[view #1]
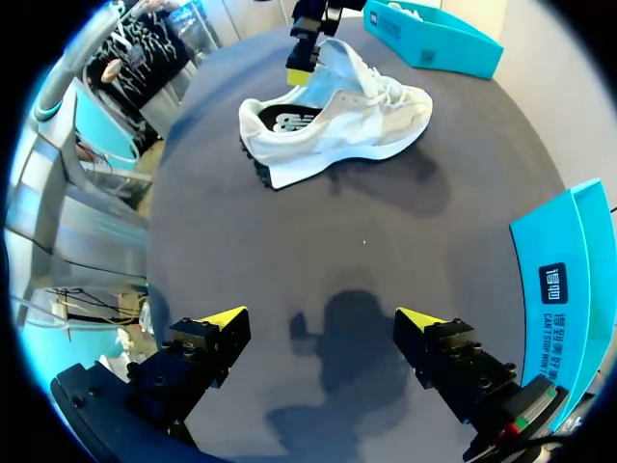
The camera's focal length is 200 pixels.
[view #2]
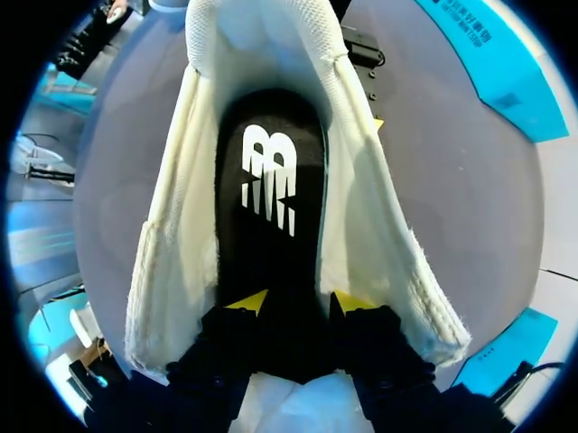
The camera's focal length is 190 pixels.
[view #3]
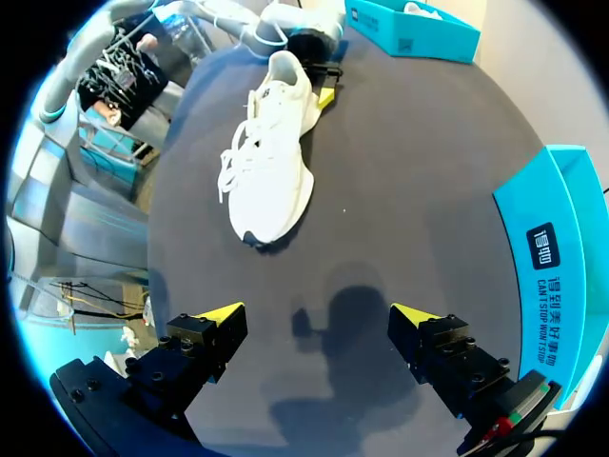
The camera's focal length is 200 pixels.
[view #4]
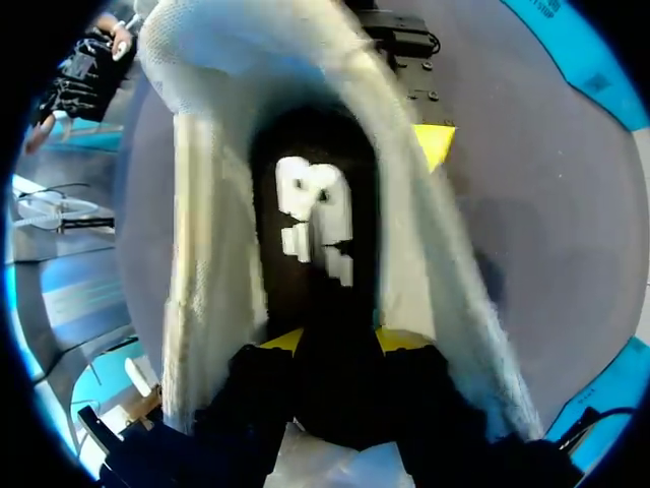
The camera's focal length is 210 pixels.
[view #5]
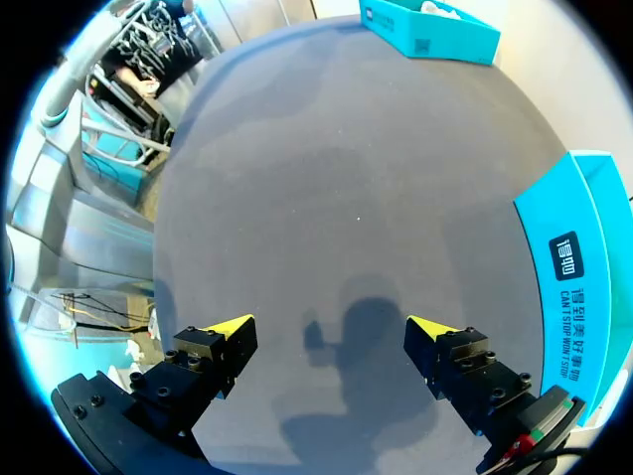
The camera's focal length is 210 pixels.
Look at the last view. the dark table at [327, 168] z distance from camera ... 28 cm.
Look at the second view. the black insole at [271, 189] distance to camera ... 10 cm.
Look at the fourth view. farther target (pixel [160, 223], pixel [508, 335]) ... Pixel [160, 223].
